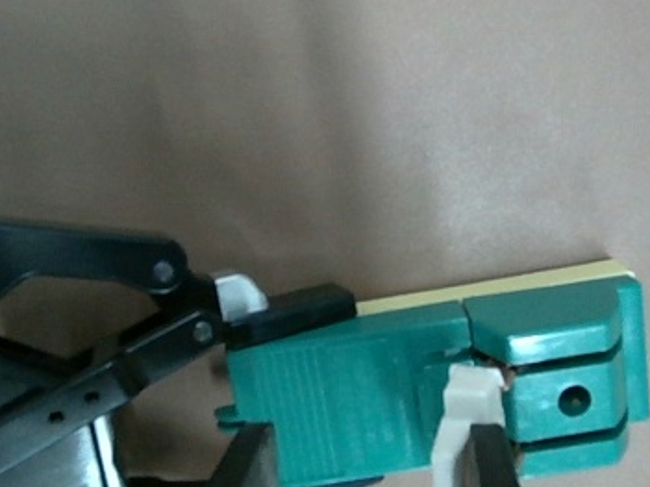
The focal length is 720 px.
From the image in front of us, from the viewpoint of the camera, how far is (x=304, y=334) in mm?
206

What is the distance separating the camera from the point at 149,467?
9.44 inches

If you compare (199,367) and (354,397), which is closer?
(354,397)

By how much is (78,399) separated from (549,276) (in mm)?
135

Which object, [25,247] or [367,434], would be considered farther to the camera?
[367,434]

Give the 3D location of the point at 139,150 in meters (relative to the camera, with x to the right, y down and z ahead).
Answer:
(-0.056, -0.028, 0.225)

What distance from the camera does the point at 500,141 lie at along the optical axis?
8.58 inches

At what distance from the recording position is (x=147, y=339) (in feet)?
0.629

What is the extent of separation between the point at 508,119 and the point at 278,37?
0.244 ft

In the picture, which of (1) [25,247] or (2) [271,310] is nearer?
(1) [25,247]

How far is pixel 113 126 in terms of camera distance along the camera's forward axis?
224mm

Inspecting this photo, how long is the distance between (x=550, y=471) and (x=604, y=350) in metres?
0.036

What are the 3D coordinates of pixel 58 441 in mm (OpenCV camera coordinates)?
(-66, 49, 189)

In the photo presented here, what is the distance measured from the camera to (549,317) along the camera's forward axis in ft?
0.615

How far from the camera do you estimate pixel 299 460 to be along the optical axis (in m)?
0.206

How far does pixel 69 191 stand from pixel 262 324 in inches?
2.98

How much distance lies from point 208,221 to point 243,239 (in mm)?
12

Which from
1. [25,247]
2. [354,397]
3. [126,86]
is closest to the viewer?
[25,247]

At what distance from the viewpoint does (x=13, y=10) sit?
0.221 metres

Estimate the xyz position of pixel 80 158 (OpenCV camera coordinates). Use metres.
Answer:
(-0.073, -0.026, 0.226)

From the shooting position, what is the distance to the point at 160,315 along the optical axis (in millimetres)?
203

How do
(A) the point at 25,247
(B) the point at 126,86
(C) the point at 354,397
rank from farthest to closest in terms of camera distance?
(B) the point at 126,86
(C) the point at 354,397
(A) the point at 25,247

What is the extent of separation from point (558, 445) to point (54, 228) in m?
0.140
